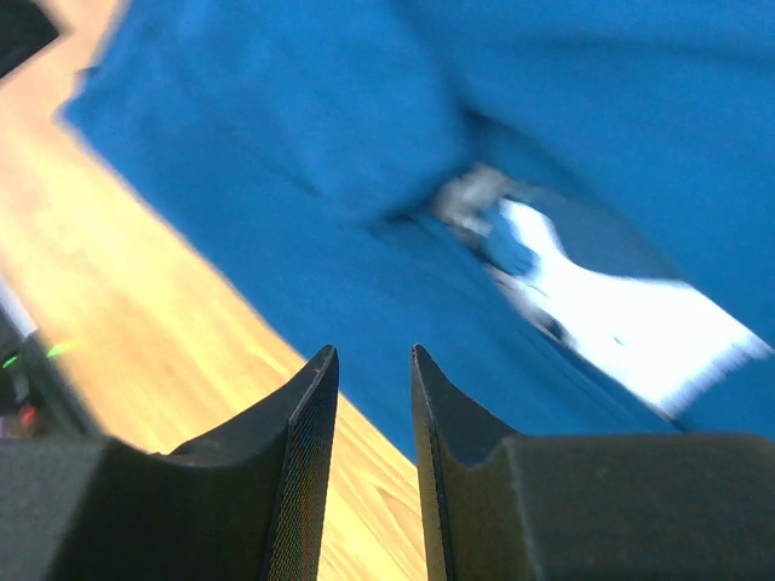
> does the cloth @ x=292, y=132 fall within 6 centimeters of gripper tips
no
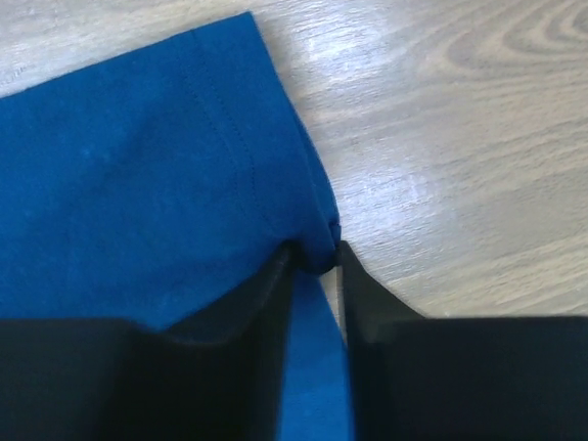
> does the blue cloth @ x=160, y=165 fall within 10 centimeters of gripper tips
yes
